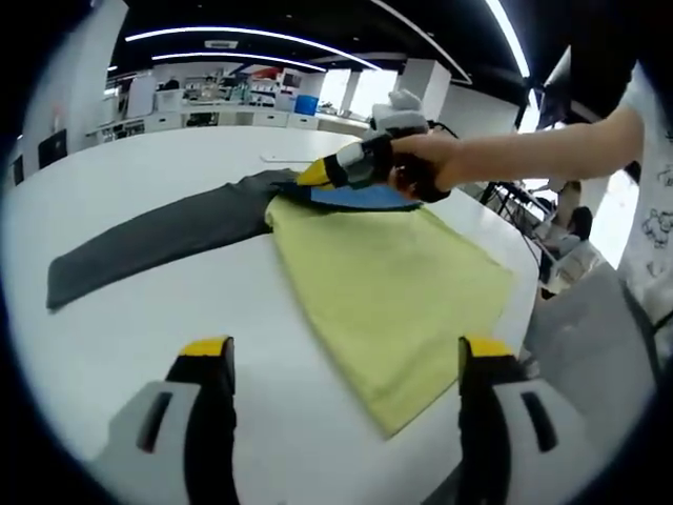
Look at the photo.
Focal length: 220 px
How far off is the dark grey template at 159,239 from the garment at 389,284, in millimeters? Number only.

266

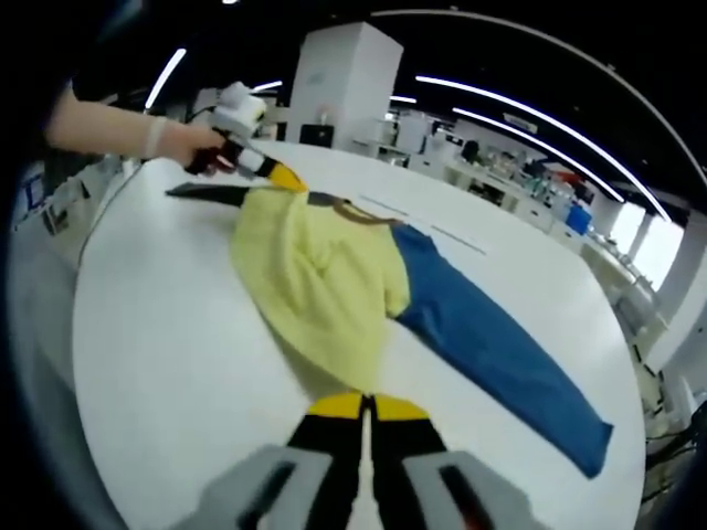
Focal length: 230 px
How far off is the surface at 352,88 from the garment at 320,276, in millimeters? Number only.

3015

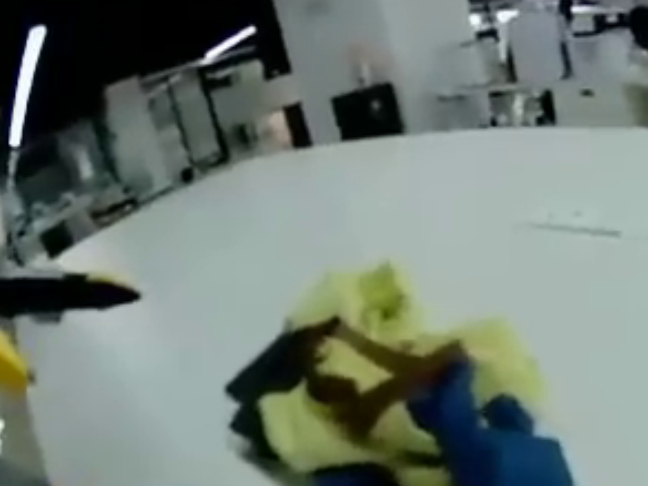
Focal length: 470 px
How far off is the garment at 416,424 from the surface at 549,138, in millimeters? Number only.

913

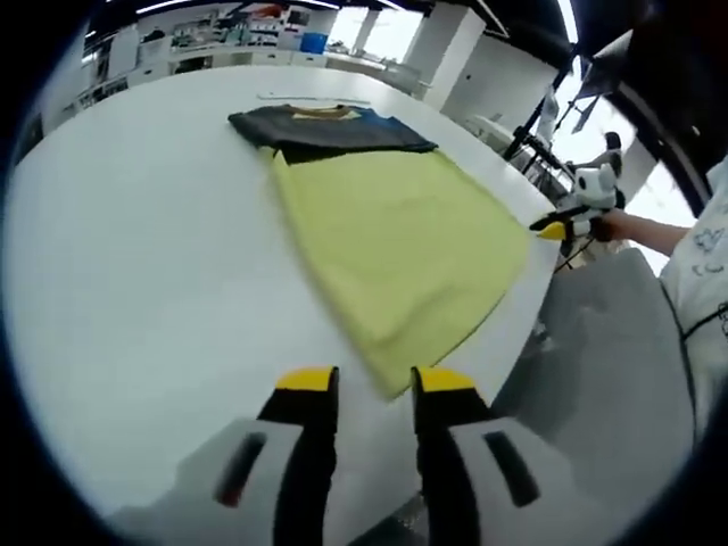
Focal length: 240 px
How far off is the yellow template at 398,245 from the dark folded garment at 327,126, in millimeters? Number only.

238

